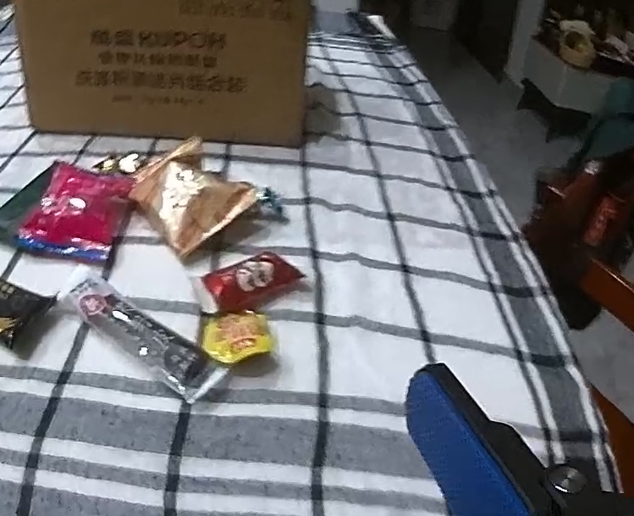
### Distance of pixel (x=263, y=129) from the lens, in mm?
Seen from the camera, pixel (x=263, y=129) lies at a depth of 405 mm.

### Compare the depth of pixel (x=285, y=153) and pixel (x=131, y=475); which is closer to the camera?
Measured from the camera, the closer of pixel (x=285, y=153) and pixel (x=131, y=475) is pixel (x=131, y=475).

### What's the depth of pixel (x=73, y=86) in this frame, in mm?
The range from the camera to pixel (x=73, y=86) is 366 mm.

### Give me the range from the camera to pixel (x=129, y=454). [mm]
From the lens, pixel (x=129, y=454) is about 206 mm away.

### Can you tell how far pixel (x=520, y=98) is from the camera, in mm?
Pixel (x=520, y=98) sits 2526 mm from the camera.

### Please estimate how far pixel (x=285, y=153) lies from pixel (x=73, y=86). [mm]
Pixel (x=285, y=153) and pixel (x=73, y=86) sit about 181 mm from each other.

### Any idea how far pixel (x=131, y=475) is from pixel (x=63, y=136), in mm?
The vector from pixel (x=131, y=475) to pixel (x=63, y=136) has a length of 310 mm.

### In this picture, how far from the camera is pixel (x=63, y=136), in mm?
The scene depth at pixel (x=63, y=136) is 395 mm.

